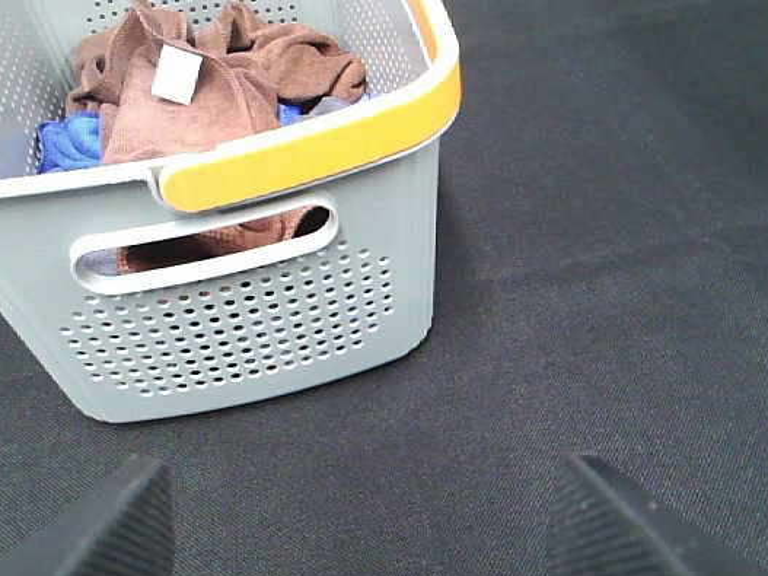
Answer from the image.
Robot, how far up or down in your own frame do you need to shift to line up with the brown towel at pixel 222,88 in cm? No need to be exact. 4 cm up
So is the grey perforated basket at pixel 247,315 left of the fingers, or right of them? left
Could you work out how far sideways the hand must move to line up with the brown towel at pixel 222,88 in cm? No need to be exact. 9 cm left
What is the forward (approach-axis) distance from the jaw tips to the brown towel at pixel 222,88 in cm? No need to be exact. 42 cm
